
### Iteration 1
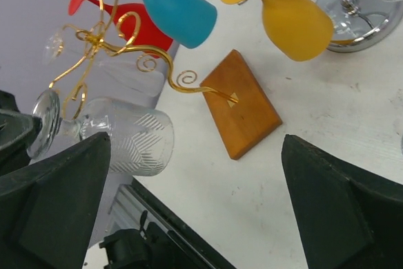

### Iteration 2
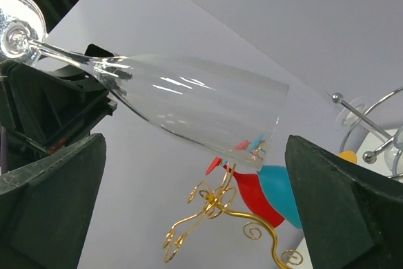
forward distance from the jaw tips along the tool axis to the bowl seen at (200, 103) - 2.7 centimetres
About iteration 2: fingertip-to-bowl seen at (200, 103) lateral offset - 0.3 centimetres right
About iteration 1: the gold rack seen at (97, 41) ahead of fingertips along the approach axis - 25.5 centimetres
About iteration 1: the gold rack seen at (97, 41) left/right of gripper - left
